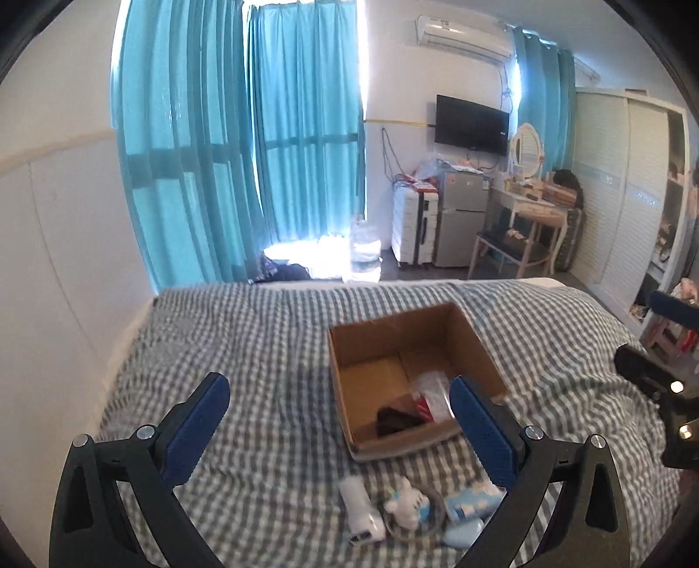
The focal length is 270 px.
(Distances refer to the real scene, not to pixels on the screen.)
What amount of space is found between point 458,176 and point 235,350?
6.317 feet

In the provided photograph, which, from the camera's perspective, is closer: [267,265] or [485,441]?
[485,441]

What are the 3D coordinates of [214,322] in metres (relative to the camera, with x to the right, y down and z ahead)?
(-0.282, 0.052, 0.562)

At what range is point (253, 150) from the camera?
1.919 m

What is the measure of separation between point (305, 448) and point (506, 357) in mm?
385

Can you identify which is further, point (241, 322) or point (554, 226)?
point (554, 226)

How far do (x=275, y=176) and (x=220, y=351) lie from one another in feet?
6.670

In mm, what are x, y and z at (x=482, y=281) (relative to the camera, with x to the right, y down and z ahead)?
(393, -51, 663)

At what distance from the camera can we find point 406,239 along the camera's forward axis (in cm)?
197.4

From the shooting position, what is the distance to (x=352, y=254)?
1774 mm

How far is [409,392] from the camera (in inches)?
16.48

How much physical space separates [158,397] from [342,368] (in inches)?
13.06

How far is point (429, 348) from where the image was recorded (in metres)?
0.483

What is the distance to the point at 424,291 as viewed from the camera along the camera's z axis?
0.629 m

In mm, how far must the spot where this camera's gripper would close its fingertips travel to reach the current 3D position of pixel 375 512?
268

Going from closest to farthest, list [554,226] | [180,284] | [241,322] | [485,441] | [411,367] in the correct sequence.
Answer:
[485,441] < [411,367] < [241,322] < [180,284] < [554,226]

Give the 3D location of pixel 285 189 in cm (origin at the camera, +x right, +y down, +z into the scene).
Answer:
(-47.0, -96.9, 219.5)

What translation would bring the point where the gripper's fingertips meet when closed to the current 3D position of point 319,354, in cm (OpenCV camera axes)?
(-3.6, 6.7, 36.1)

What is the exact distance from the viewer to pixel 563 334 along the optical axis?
38.6 cm

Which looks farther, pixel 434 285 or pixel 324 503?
pixel 434 285

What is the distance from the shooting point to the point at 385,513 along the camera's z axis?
0.850 feet

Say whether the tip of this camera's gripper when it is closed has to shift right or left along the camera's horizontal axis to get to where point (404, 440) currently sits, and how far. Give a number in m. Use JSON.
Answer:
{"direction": "right", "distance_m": 0.077}

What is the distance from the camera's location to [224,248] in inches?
59.16

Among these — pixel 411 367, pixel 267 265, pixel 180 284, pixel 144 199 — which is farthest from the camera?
pixel 267 265

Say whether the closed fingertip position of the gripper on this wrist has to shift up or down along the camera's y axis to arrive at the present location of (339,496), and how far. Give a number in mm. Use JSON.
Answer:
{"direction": "down", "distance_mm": 224}

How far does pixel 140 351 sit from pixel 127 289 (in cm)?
26.9

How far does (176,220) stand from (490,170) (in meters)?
2.468
